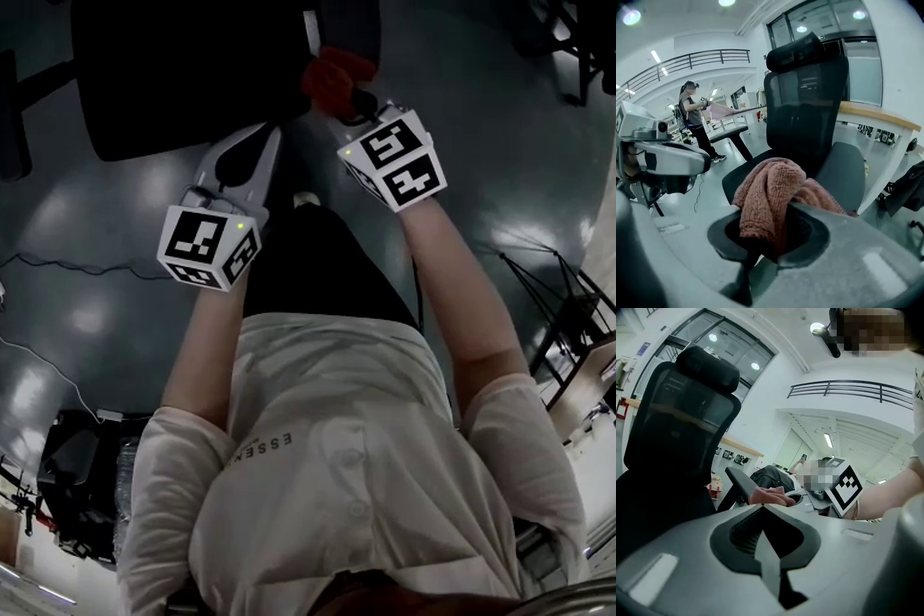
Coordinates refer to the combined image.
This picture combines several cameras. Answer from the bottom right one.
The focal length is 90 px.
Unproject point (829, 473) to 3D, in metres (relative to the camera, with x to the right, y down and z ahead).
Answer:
(0.099, 0.019, 0.140)

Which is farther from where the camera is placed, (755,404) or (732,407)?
(755,404)

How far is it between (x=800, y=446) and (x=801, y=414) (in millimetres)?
2199

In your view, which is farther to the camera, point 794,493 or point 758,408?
point 758,408

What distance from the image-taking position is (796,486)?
3.443 feet

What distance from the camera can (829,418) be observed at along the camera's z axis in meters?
2.326

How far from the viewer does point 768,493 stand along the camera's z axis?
172 mm

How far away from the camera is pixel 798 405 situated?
2.513m

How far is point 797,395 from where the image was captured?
283.8 cm

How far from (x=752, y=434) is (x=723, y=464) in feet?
5.103

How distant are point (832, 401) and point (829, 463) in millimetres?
2592

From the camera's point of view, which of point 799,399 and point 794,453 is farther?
point 794,453

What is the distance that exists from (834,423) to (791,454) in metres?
2.807

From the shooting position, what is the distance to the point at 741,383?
2.371 meters

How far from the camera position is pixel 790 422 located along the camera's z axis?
3856 millimetres

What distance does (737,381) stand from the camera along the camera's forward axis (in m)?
0.358

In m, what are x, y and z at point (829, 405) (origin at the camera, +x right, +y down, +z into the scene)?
(1.472, -1.348, 1.810)
